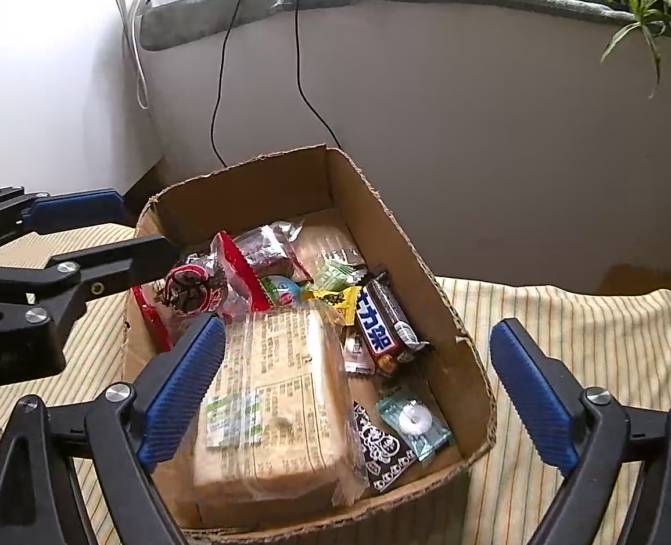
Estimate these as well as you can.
Between the point at (285, 501) and the point at (254, 125), the nearer to the camera turns out to be the point at (285, 501).
Looking through the camera, the point at (303, 118) is about 0.514 meters away.
The range from the camera to the point at (467, 301) is 0.243 meters.
Looking through the camera, the point at (89, 393) is about 0.218 meters away.
distance from the point at (546, 23) to the point at (285, 501) is roughly 0.518 meters
distance from the point at (254, 125) to the point at (467, 301) is roughly 0.465 meters
